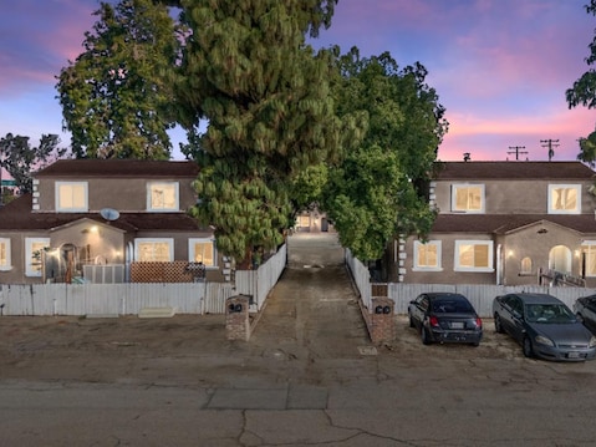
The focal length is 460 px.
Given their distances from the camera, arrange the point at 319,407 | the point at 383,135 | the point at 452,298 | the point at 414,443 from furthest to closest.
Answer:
1. the point at 383,135
2. the point at 452,298
3. the point at 319,407
4. the point at 414,443

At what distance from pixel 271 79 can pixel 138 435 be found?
13200mm

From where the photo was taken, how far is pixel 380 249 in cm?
2428

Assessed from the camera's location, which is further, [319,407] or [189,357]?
[189,357]

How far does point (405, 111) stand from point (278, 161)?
394 inches

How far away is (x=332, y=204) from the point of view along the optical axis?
971 inches

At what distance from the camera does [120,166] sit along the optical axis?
30861 mm

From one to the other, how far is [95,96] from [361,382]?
133ft

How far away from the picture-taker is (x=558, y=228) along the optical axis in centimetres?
2455

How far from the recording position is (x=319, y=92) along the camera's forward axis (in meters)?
18.2

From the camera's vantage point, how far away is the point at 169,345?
15.9 meters

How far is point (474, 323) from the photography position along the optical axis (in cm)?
1521

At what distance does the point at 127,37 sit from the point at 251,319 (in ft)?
111

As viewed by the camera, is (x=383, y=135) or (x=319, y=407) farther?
(x=383, y=135)

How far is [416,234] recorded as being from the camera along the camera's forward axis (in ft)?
86.4

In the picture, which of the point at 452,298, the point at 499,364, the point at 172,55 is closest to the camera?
the point at 499,364

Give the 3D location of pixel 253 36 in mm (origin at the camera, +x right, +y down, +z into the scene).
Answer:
(-1671, -7013, 17508)

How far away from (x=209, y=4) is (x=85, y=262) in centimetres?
1568

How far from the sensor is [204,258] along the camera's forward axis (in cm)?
2768

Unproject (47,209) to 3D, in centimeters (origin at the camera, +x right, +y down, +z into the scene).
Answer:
(-1560, -86, 2967)

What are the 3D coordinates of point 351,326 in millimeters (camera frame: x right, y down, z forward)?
(2111, 4057, 18146)

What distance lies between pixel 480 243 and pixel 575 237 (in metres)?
4.86

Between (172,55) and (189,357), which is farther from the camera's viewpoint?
(172,55)
